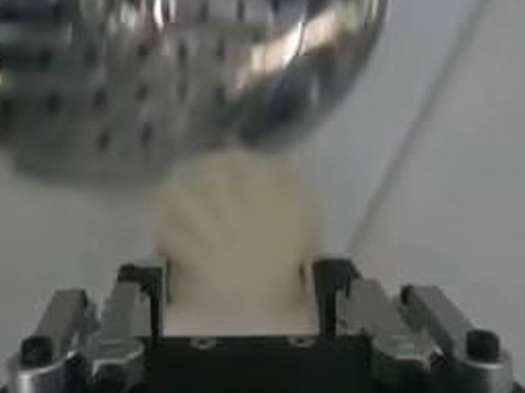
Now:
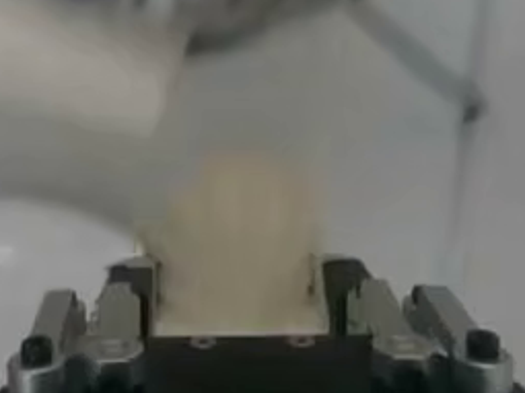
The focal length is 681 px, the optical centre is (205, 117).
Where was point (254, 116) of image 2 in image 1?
[90, 236]
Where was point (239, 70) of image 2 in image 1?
[92, 190]
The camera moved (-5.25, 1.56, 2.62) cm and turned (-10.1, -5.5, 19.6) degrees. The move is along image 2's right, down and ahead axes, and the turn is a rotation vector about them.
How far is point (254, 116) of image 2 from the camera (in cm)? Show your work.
Match in image 1: (90, 236)
Lens distortion: small
Corrected for the turn = (90, 236) rotated by (10.1, 5.5, -19.6) degrees = (182, 136)
Shift in x = 182 - 254 = -72 px
Pixels from centre = 182 - 205 = -23 px
Depth = (focal length * move right - pixels from centre * move ahead) / shift = (681 * (-5.25) - (-23) * 2.62) / (-72) = (-3575.25 - (-60.26)) / (-72) = -3514.99 / (-72) = 48.8 cm
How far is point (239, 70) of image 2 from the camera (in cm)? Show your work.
Match in image 1: (92, 190)
Lens distortion: small
Corrected for the turn = (92, 190) rotated by (10.1, 5.5, -19.6) degrees = (168, 94)
Shift in x = 168 - 239 = -71 px
Pixels from centre = 168 - 205 = -37 px
Depth = (focal length * move right - pixels from centre * move ahead) / shift = (681 * (-5.25) - (-37) * 2.62) / (-71) = (-3575.25 - (-96.94)) / (-71) = -3478.31 / (-71) = 49.0 cm
